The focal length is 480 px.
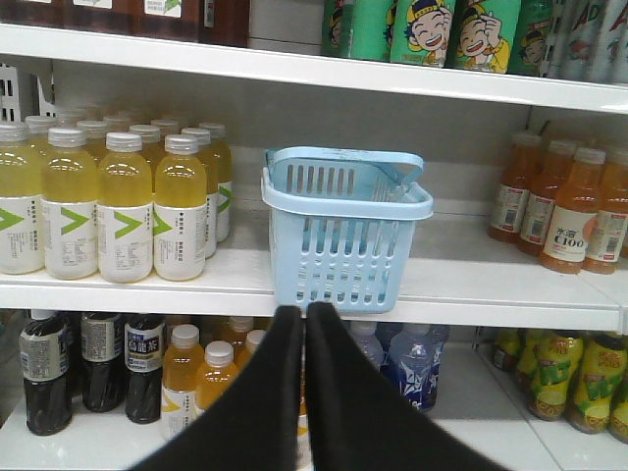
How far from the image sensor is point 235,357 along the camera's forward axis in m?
0.727

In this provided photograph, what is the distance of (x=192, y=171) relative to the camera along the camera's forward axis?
1.935 ft

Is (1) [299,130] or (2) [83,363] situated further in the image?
(1) [299,130]

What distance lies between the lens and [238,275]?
2.150 ft

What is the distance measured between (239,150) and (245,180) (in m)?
0.057

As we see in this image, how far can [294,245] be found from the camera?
53.7 centimetres

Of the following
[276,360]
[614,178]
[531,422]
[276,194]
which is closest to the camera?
[276,360]

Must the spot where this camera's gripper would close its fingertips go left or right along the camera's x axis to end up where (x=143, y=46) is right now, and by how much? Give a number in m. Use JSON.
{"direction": "left", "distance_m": 0.163}

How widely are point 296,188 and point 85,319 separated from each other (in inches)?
14.87

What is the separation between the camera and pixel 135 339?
2.398 feet

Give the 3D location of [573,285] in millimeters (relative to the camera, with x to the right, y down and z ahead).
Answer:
(406, 103, 730)

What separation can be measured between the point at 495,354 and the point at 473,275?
15.21 inches

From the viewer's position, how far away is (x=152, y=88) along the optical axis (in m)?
0.861

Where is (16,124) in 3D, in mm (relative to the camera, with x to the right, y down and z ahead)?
(-331, -107, 568)

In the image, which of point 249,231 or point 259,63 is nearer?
point 259,63

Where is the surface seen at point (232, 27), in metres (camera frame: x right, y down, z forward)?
(-0.109, -0.295, 0.762)

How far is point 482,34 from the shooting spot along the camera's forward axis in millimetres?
576

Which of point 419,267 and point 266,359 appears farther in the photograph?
point 419,267

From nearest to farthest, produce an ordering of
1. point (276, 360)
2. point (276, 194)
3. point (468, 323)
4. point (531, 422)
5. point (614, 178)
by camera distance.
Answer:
point (276, 360) < point (276, 194) < point (468, 323) < point (614, 178) < point (531, 422)

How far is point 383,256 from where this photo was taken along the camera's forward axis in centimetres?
55.3

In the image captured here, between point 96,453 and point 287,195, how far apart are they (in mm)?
508

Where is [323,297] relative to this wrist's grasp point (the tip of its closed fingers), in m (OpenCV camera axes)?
(0.025, 0.065, 0.446)

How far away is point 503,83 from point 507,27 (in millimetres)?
78

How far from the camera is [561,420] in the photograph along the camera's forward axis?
879mm

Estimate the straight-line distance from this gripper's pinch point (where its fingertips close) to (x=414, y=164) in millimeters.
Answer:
439

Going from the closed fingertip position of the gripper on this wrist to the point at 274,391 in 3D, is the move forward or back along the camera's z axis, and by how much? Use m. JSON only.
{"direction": "back", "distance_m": 0.042}

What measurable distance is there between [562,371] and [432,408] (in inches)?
9.13
